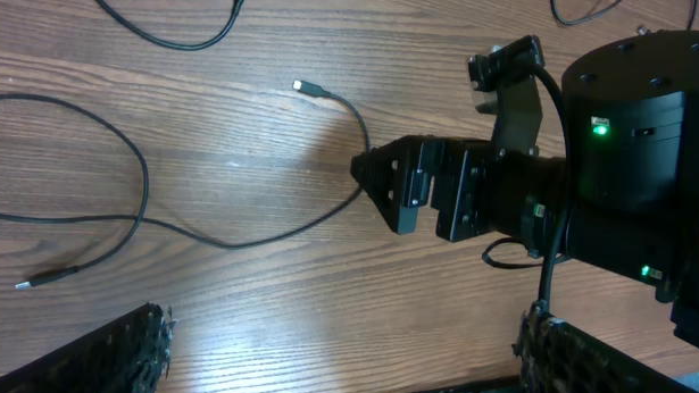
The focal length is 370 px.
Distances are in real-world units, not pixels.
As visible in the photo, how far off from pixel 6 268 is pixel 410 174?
362 millimetres

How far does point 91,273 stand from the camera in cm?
34.7

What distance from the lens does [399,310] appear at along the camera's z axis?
473 mm

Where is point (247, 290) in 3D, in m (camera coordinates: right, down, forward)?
(-0.111, 0.102, 0.401)

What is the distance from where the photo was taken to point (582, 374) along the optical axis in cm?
7.4

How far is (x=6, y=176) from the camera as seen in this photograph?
317mm

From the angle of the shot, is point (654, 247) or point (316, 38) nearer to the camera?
point (654, 247)

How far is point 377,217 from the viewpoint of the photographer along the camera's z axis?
449 millimetres

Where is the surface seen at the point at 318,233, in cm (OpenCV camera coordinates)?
(-3.5, 4.2, 42.5)

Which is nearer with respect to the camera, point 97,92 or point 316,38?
point 97,92

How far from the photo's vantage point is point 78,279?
343 millimetres

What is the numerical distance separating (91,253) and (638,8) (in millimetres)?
821

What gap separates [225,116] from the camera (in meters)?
0.377

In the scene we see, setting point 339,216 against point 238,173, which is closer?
point 238,173

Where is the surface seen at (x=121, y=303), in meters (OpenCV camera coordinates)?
(-0.224, 0.105, 0.358)

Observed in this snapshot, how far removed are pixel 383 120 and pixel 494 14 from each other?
218 millimetres

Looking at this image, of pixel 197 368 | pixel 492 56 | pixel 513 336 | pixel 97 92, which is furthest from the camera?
pixel 513 336

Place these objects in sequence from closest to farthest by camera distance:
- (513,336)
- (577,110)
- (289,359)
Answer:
(577,110) < (289,359) < (513,336)

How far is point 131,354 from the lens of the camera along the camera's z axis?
81mm

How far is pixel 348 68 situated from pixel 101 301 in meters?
0.348

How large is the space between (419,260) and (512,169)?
26.2 cm

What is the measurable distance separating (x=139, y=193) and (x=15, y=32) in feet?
0.540

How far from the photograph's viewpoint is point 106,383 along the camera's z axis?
75mm
